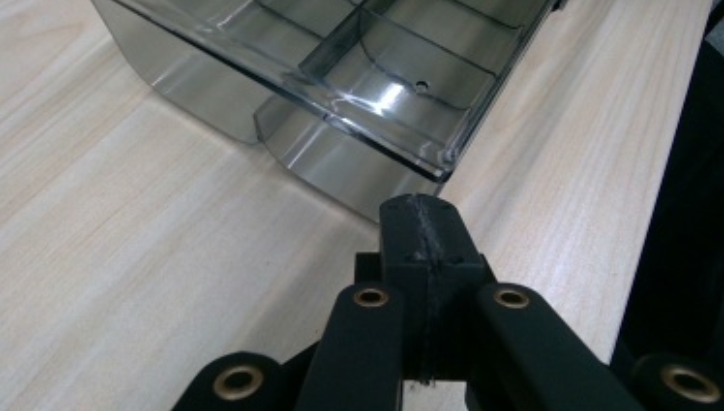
The point at <475, 0> closer than the point at <415, 113>?
[A] No
[B] Yes
A
Depth of the point at <82, 74> from the viewer?
[A] 25.9 cm
[B] 16.6 cm
B
What's the z-distance of the point at <117, 313> from the camera?
[A] 12.8 cm
[B] 23.0 cm
A
Out of the point at <122, 16> and the point at <335, 68>, which one is the farther away?
[A] the point at <335, 68>
[B] the point at <122, 16>
A
The point at <395, 92> closer than 9.6 cm to the lens?
[A] No
[B] Yes
A
